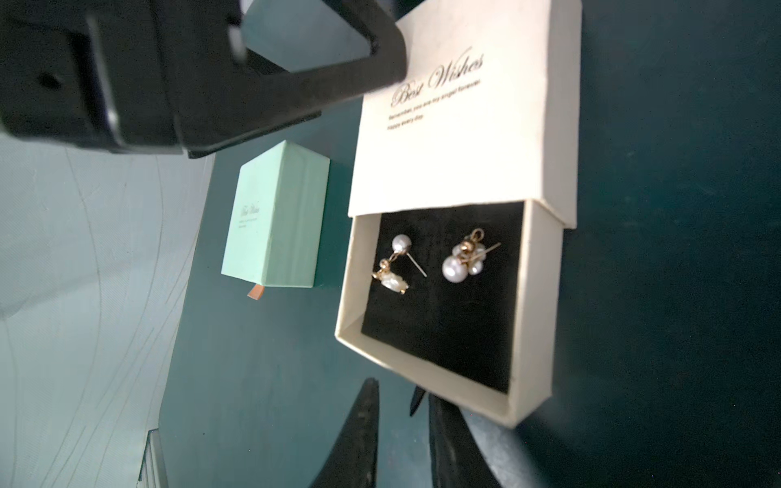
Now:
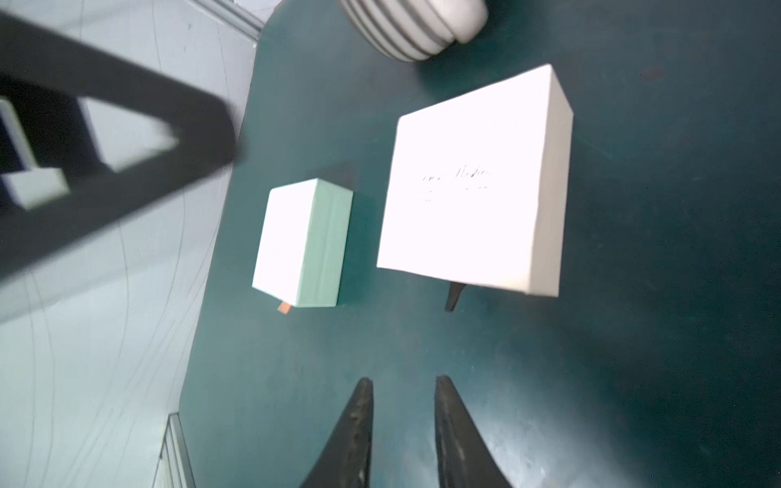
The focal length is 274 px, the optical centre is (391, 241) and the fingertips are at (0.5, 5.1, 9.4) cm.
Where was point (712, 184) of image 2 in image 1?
out of view
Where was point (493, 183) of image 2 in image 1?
[485, 73]
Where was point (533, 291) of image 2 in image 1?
[547, 202]
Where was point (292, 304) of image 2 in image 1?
[261, 285]
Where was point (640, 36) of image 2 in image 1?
out of view
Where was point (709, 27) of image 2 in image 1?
out of view
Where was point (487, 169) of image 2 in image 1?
[478, 59]
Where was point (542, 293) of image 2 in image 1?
[557, 212]
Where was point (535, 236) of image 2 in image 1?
[545, 122]
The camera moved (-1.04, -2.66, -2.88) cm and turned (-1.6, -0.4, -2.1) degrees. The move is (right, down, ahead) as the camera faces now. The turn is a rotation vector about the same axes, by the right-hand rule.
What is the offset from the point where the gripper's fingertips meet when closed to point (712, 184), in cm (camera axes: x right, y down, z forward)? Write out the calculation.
Match in image 1: out of view, so can't triangulate
Depth by eye: about 9.5 cm
Right of the camera: about 11.1 cm
Down from the camera: about -1.8 cm
From the fingertips = (right, down, depth) - fingertips = (11.1, -1.8, 9.5) - (0.5, 5.1, 9.4) = (10.6, -6.9, 0.1) cm
Between the fingers? no
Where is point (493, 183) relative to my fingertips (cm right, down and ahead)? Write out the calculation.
Match in image 1: (485, 73)
Lens distortion: small
With the camera's turn undone = (485, 73) rotated by (1.6, 0.4, 2.1) degrees = (495, 66)
Disparity in y = 66 - 183 = -117 px
Pixels from centre = 66 - 241 = -175 px
Depth = (focal length * move down - pixels from centre * move ahead) / disparity = (274 * (-2.66) - (-175) * (-2.88)) / (-117) = (-728.84 - 504) / (-117) = -1232.84 / (-117) = 10.5 cm
Right of the camera = (x - centre x) * depth / focal length = (493 - 391) * 10.5 / 274 = 3.9 cm
Down from the camera = (y - centre y) * depth / focal length = (183 - 241) * 10.5 / 274 = -2.2 cm
From the fingertips = (right, down, depth) - fingertips = (3.9, -2.2, 10.5) - (0.5, 5.1, 9.4) = (3.4, -7.3, 1.1) cm
Between the fingers? no
